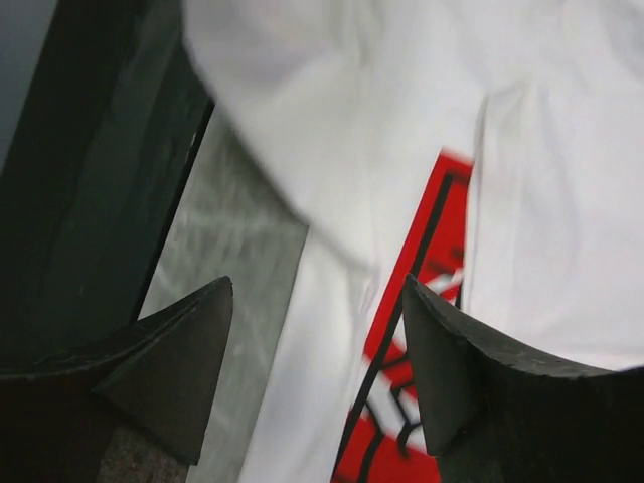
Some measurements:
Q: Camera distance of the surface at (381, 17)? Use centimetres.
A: 26.4 centimetres
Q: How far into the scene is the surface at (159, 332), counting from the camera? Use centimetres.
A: 9.2 centimetres
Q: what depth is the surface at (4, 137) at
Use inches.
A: 10.5 inches
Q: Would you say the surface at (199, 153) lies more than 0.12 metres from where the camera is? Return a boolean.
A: true
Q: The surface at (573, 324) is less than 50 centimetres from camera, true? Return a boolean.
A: true
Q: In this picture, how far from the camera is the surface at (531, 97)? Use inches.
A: 10.6 inches
